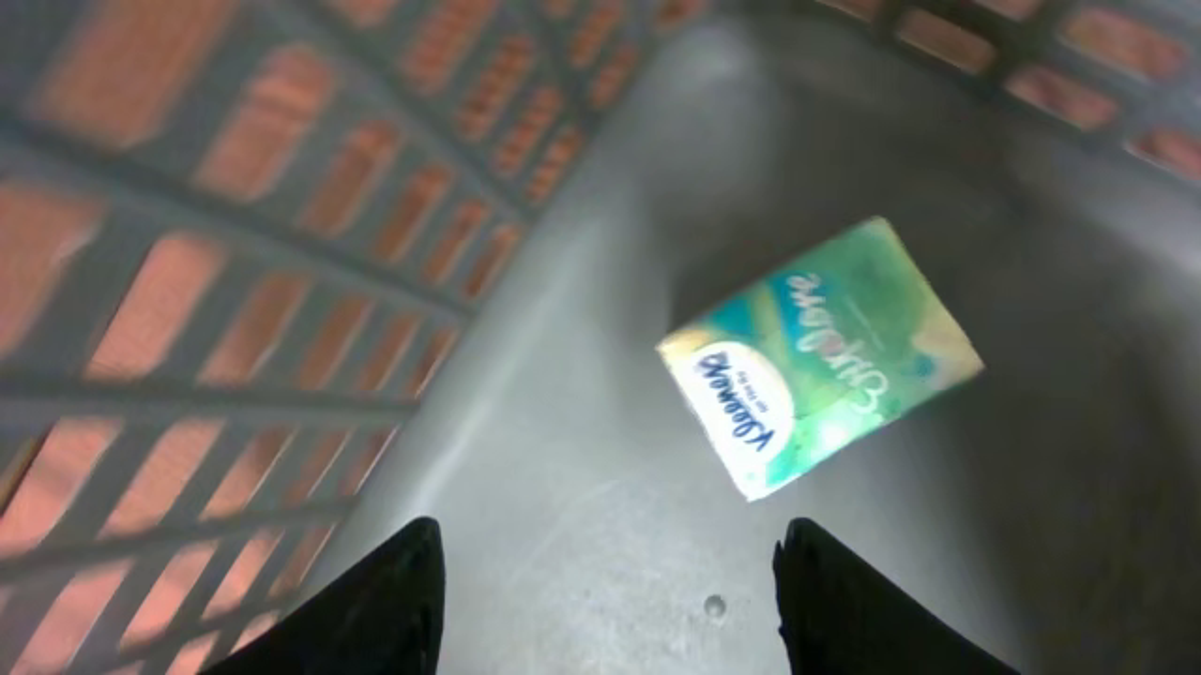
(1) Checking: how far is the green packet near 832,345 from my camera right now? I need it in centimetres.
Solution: 16.4 cm.
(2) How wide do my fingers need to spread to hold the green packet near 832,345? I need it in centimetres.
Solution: 4.9 cm.
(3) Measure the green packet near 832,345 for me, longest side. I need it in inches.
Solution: 2.8 in.
